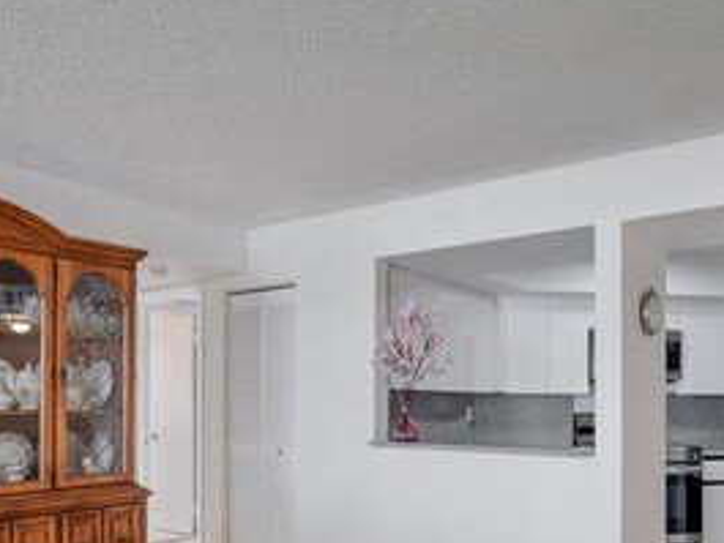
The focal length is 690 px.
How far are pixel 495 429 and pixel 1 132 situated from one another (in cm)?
407

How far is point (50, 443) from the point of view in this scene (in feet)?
10.3

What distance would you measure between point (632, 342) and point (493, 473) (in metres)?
0.98

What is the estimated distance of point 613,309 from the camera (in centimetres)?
323

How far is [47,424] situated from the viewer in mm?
3163

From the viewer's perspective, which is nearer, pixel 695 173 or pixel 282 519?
pixel 695 173

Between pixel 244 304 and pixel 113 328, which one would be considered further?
pixel 244 304

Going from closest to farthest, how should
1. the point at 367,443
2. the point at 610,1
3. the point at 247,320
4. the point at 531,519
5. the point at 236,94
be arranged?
the point at 610,1, the point at 236,94, the point at 531,519, the point at 367,443, the point at 247,320

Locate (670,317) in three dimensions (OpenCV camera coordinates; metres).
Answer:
(2.55, 0.42, 5.59)

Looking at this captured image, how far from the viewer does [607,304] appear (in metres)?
3.26

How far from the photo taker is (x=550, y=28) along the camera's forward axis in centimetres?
226

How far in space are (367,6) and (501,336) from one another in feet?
12.4

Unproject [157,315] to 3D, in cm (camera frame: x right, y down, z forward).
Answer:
(-178, 44, 616)

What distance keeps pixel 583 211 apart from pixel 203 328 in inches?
109

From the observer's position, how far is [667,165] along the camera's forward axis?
3170 millimetres

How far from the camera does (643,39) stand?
2313mm

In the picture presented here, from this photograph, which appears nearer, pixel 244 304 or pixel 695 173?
pixel 695 173

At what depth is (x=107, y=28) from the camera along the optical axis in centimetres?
232

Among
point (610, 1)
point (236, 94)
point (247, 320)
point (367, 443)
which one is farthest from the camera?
point (247, 320)

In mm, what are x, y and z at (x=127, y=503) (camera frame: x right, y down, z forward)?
(-1158, 1166, 3309)

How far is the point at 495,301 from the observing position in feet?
18.4

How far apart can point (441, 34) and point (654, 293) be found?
1.99 metres

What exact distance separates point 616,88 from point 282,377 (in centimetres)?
275
